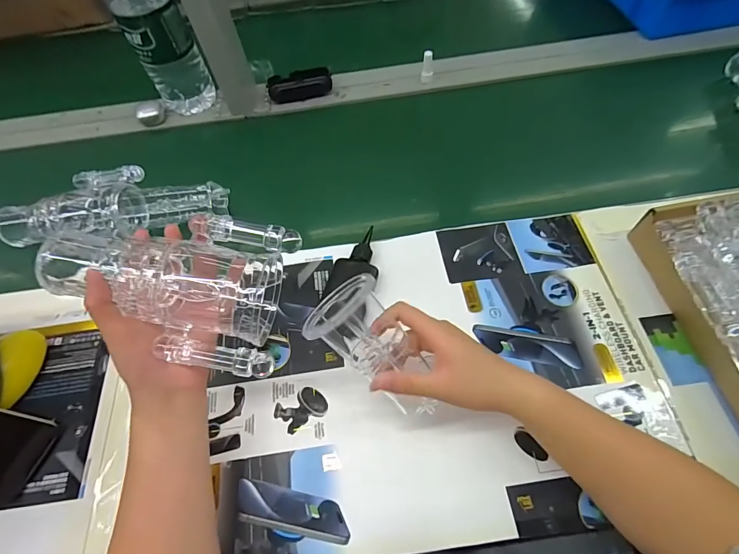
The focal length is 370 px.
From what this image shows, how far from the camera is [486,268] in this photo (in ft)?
1.52

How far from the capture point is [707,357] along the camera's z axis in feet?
1.26

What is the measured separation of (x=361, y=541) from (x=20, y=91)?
1367 mm

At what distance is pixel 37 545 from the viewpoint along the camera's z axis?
0.35 m

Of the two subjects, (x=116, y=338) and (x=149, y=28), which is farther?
(x=149, y=28)

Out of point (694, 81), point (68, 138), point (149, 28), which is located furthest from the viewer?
point (694, 81)

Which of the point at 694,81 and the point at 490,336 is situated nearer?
the point at 490,336

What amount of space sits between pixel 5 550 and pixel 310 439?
291 millimetres

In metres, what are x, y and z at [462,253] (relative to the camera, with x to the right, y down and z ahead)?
(0.118, -0.030, 0.475)

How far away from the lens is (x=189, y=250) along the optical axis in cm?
32.5

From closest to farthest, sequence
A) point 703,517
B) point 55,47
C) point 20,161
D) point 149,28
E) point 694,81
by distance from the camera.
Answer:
point 703,517, point 149,28, point 20,161, point 694,81, point 55,47

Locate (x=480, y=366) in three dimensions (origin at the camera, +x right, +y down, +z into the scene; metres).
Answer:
(0.088, 0.071, 0.298)

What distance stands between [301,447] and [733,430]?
426 millimetres

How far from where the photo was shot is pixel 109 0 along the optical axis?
0.51 m

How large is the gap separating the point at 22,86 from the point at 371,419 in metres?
1.30

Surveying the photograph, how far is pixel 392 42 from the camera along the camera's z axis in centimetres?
92.7

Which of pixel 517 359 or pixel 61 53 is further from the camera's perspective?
pixel 61 53

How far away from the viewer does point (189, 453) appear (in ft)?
1.04

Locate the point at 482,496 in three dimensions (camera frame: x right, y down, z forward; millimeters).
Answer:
(107, 207, 352)

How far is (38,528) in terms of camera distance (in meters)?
0.35

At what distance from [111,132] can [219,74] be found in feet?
0.77

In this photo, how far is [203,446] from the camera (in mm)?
326

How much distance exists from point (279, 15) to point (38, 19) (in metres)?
0.50
